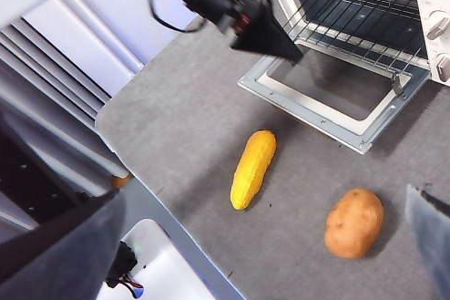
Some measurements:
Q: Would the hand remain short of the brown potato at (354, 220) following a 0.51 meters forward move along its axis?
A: no
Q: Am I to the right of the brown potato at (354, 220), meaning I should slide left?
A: no
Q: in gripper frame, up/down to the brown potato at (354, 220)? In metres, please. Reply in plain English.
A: Looks like 0.224 meters down.
